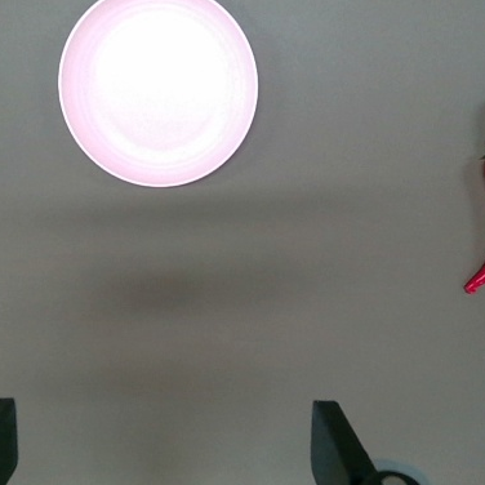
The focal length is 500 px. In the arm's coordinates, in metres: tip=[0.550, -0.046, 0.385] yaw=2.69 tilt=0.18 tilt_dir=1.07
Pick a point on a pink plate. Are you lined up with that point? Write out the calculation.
Pink plate: pixel (159, 84)
Going straight down, the gripper lands at: (190, 186)
Offset right in the picture ≈ -0.029 m
Offset up in the picture ≈ 0.106 m
Picture right, in the arm's axes = (cos(yaw), sin(yaw)) = (cos(2.69), sin(2.69)) = (-0.900, 0.436)
Picture up, in the arm's axes = (-sin(yaw), cos(yaw)) = (-0.436, -0.900)
Move = offset right · picture right + offset up · picture up = -0.029 · (-0.900, 0.436) + 0.106 · (-0.436, -0.900) = (-0.020, -0.108) m
Target = tip + move = (0.550, -0.046) + (-0.020, -0.108) = (0.530, -0.154) m
Length of the move = √((-0.020)² + (-0.108)²) = 0.110 m
Lined up (within 0.02 m)? 0.110 ≥ 0.02, so no
